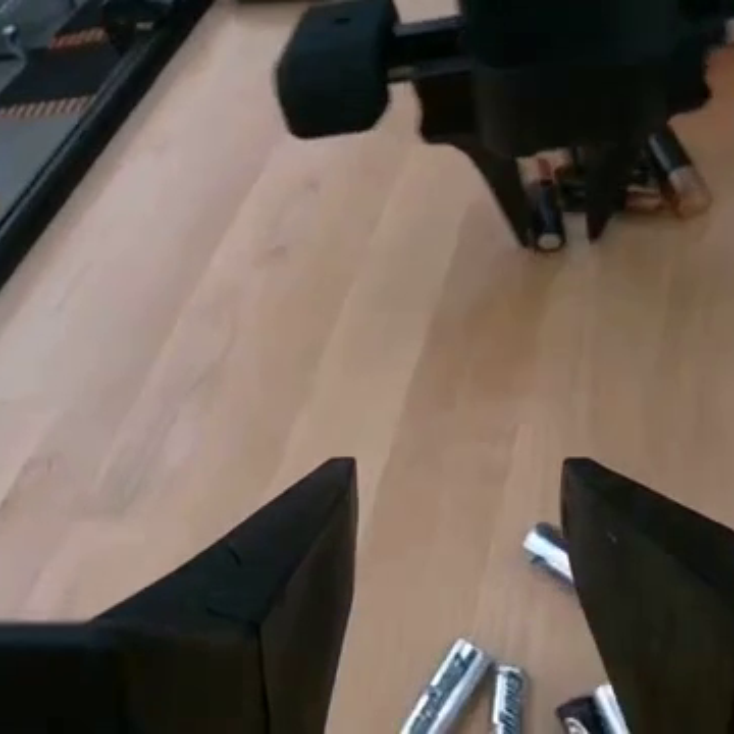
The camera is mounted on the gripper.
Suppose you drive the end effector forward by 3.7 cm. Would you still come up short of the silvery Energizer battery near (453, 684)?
Yes
